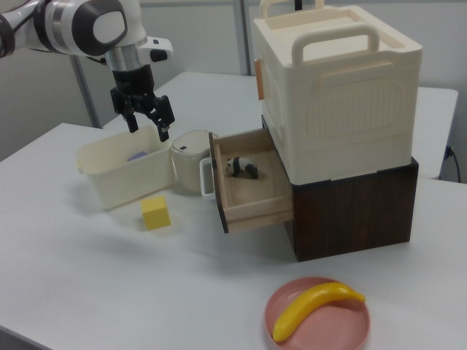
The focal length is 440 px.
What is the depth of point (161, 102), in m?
0.880
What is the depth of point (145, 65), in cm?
87.9
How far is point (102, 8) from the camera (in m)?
0.722
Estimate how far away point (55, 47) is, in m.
0.753
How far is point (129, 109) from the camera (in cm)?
93.6
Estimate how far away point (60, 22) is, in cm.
71.4
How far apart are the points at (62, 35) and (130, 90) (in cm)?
17.9
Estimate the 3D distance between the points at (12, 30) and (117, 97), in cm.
25.8
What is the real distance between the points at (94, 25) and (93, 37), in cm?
1.9
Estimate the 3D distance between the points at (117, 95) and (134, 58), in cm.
13.9
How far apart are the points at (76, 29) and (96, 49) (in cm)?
4.6
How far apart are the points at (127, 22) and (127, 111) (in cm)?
20.6
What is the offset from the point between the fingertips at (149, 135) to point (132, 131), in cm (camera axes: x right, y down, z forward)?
-4.0, -0.9, 1.5
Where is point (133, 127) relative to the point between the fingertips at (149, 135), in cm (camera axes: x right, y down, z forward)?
-3.7, -1.9, 1.5
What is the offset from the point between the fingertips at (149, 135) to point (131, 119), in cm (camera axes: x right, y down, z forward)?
-3.9, -3.4, 0.4
